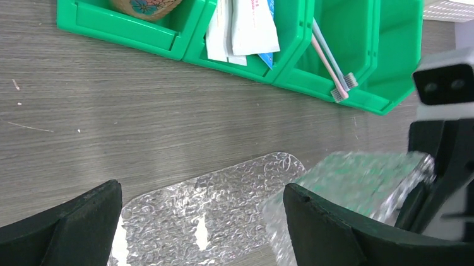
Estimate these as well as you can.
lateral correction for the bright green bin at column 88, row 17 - left
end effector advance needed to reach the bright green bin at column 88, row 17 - 161 mm
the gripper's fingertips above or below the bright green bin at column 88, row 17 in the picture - below
